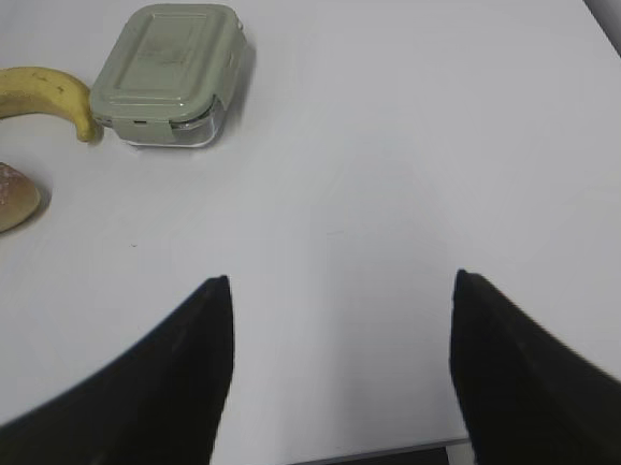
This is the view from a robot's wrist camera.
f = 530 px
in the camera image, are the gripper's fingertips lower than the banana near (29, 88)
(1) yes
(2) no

1

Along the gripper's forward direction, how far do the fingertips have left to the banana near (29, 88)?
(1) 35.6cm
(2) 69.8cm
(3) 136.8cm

1

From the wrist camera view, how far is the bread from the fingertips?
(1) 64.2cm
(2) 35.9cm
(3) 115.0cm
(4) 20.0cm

2

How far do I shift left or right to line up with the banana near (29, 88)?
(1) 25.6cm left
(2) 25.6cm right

1

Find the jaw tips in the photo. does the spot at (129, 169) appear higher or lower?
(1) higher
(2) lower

1

